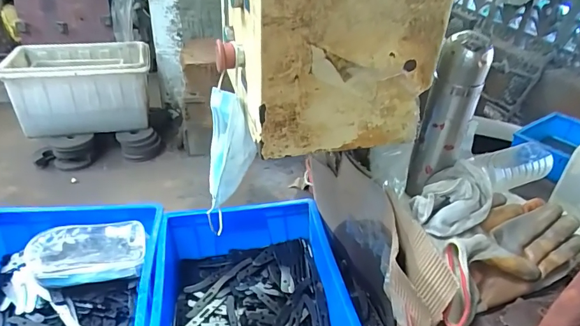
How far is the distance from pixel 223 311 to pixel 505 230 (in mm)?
464

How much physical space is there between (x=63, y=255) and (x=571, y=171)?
828 mm

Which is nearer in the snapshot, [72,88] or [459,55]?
[459,55]

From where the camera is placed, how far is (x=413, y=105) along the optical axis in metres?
0.476

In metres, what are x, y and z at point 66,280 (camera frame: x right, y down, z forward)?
(-0.380, 0.200, 0.697)

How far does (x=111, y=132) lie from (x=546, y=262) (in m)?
2.112

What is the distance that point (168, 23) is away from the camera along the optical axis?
230.1 cm

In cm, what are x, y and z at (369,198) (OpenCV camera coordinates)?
(11.5, 5.2, 58.8)

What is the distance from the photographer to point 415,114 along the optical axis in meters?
0.484

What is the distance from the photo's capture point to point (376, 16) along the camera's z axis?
1.311 feet

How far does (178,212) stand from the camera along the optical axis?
2.608ft

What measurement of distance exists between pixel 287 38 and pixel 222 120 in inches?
7.89

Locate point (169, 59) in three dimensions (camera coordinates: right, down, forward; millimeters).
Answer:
(-704, -604, 2390)

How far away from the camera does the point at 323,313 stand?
694 mm

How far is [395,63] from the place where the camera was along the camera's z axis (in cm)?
43.9

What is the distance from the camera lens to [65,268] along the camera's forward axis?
69.3 cm

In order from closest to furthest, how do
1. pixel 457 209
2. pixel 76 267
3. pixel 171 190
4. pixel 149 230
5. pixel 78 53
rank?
pixel 457 209
pixel 76 267
pixel 149 230
pixel 171 190
pixel 78 53

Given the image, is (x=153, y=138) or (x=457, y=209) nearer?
(x=457, y=209)

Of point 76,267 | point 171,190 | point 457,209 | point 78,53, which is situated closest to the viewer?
point 457,209

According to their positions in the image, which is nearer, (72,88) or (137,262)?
(137,262)

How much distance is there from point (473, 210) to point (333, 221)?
0.281 meters

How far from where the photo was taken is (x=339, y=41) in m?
0.403

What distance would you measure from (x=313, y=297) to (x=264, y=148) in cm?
37.7
